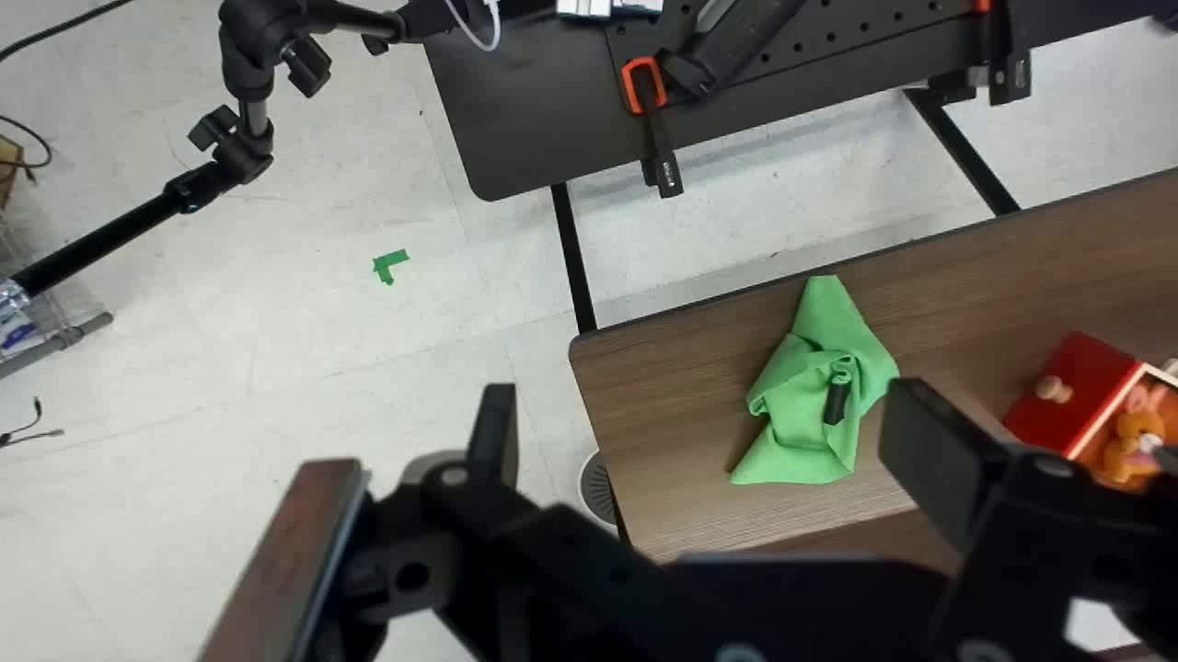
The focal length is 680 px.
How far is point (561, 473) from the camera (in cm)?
154.8
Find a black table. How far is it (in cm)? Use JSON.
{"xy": [542, 119], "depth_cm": 60.9}
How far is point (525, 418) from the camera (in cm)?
149.9
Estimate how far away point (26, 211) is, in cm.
131.1
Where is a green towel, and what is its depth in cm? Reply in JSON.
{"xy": [798, 418], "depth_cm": 66.5}
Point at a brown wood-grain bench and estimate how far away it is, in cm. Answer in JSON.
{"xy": [663, 405], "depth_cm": 69.4}
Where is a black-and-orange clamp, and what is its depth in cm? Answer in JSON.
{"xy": [661, 151], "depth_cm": 60.2}
